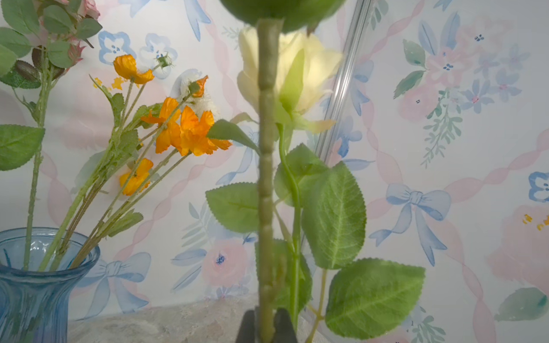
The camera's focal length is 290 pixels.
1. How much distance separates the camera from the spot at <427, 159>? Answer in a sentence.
Looking through the camera, the spot at <427, 159> is about 68.6cm away.
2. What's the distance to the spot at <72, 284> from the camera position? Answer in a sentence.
The distance between the lens and the spot at <72, 284> is 28.4cm.
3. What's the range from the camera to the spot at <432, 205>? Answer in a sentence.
Looking through the camera, the spot at <432, 205> is about 66.6cm away.
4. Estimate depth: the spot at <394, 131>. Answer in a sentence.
The picture puts the spot at <394, 131> at a depth of 75.1cm.
